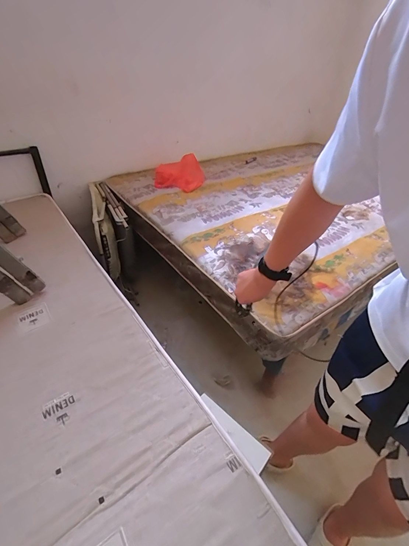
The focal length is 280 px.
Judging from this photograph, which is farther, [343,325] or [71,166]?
[71,166]

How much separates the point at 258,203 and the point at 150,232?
0.59 meters

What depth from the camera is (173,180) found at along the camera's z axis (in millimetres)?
1564

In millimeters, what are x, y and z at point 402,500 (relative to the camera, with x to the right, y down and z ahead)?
(359, 411, 506)

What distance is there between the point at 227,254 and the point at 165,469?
0.75 m

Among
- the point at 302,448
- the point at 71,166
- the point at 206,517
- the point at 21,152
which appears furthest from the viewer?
the point at 71,166

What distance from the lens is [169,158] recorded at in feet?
6.21

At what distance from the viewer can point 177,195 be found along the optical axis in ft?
5.06

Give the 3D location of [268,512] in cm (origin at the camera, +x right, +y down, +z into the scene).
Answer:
(12.4, 46.9, 54.8)

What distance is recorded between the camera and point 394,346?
1.436 ft

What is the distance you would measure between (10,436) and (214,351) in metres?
0.87

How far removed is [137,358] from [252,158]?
5.907 feet

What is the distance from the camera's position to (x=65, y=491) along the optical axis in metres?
0.56

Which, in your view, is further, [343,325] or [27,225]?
[27,225]

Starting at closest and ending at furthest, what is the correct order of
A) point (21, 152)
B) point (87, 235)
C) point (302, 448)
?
point (302, 448) → point (21, 152) → point (87, 235)

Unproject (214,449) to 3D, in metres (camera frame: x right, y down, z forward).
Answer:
(0.023, 0.399, 0.634)

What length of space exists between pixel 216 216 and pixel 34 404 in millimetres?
1042

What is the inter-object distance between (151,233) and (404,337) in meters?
1.21

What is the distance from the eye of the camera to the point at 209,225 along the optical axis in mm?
1304

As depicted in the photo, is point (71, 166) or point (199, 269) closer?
point (199, 269)

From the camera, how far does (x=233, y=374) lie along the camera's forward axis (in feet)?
4.21

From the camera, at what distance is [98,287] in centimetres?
101.7

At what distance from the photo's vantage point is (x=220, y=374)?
1288 millimetres
